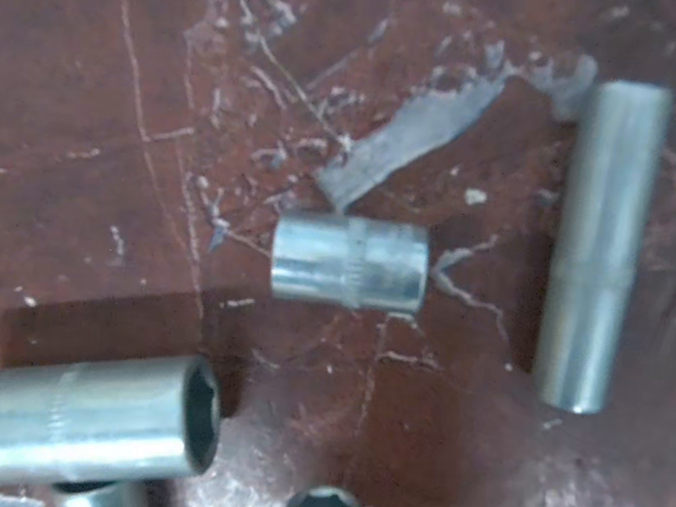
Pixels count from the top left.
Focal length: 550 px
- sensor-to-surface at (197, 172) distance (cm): 10.0
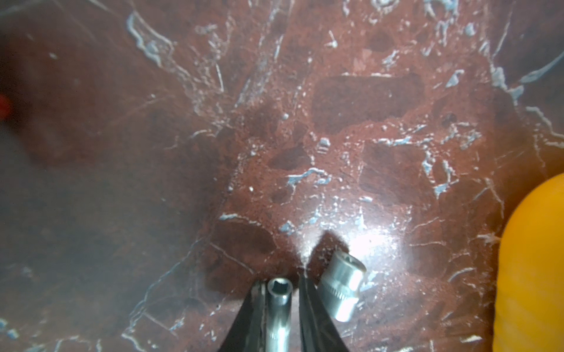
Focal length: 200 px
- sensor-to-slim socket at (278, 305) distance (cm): 8.9
